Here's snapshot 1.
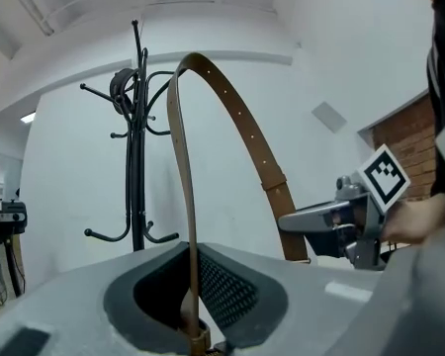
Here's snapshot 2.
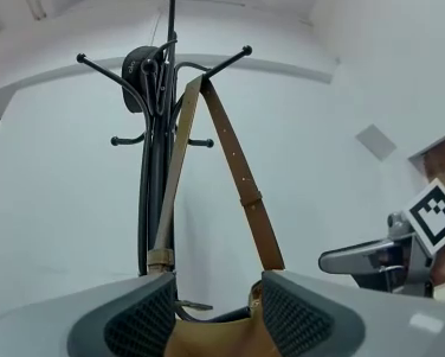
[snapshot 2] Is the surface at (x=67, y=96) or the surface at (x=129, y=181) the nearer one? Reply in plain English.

Should be the surface at (x=129, y=181).

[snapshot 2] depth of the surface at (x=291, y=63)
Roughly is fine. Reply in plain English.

About 110 cm from the camera.

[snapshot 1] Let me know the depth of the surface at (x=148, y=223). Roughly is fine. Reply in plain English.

About 47 cm.

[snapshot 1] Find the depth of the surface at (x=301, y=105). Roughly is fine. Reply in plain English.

The camera is 102 cm from the surface at (x=301, y=105).

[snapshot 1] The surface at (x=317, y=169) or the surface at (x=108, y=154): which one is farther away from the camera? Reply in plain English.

The surface at (x=317, y=169) is the farther one.

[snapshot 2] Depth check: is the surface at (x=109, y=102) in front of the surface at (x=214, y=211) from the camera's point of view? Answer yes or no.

No

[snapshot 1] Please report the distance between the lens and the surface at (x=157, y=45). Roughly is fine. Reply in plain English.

Close to 86 cm.

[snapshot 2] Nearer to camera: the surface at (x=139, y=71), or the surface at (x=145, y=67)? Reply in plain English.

The surface at (x=145, y=67) is closest.

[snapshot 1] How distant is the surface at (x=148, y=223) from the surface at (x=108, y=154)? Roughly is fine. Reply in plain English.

Somewhere around 56 cm.

